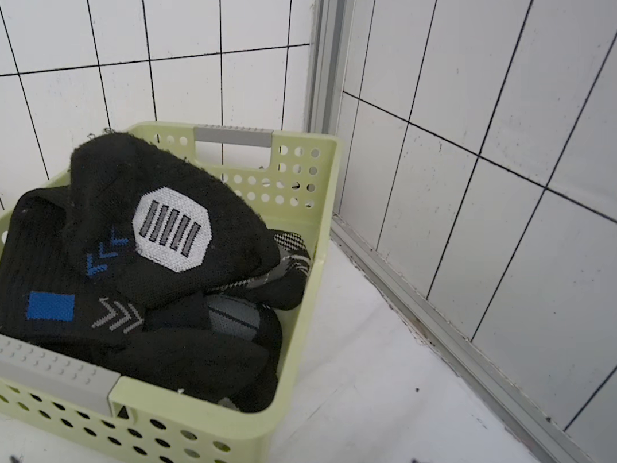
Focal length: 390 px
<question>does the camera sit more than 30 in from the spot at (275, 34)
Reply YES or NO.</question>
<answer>NO.</answer>
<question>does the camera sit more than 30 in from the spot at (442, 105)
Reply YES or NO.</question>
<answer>NO.</answer>
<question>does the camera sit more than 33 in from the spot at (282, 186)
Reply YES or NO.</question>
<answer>NO.</answer>
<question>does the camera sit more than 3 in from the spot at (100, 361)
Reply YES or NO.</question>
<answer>YES.</answer>
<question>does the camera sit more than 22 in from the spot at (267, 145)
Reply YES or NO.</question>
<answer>NO.</answer>
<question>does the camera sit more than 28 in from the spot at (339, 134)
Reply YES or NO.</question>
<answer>NO.</answer>
